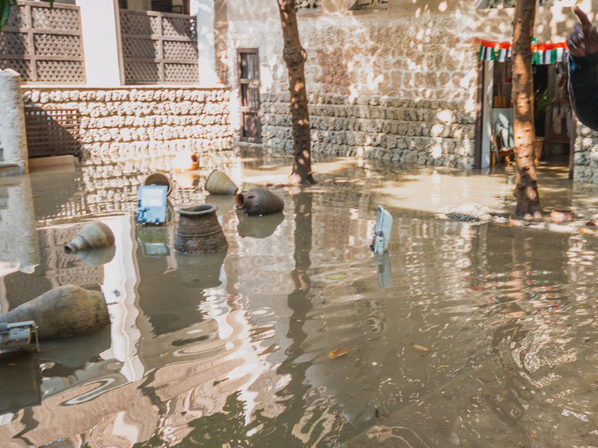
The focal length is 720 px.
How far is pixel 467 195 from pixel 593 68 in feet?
28.3

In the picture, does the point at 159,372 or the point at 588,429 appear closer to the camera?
the point at 588,429

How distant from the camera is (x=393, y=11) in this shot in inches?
575

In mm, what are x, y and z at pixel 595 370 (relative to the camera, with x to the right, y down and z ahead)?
(1859, 926, 4259)

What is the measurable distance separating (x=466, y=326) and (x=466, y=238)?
122 inches

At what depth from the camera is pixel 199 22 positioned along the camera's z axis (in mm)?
18637

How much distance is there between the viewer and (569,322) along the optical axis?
16.8 feet

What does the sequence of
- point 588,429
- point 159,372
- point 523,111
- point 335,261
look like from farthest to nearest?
point 523,111
point 335,261
point 159,372
point 588,429

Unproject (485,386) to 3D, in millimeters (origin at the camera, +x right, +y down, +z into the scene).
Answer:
(1098, 967, 4120)

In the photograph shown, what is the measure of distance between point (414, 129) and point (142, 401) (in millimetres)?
11322

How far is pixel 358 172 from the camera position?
14.0 meters

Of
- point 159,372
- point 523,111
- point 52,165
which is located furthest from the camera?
point 52,165

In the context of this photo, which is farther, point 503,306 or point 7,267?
point 7,267

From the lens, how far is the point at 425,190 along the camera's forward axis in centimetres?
1170

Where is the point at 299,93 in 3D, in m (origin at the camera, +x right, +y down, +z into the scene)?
(0.05, -2.09, 11.78)

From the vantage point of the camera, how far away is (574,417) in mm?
3656

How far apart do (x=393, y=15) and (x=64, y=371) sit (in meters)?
11.6

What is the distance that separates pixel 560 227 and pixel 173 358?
17.8ft

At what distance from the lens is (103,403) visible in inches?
170

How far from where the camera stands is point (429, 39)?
1401 cm

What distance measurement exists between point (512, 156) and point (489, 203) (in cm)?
409

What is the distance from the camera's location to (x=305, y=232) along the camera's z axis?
877cm

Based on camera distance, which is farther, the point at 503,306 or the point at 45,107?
the point at 45,107
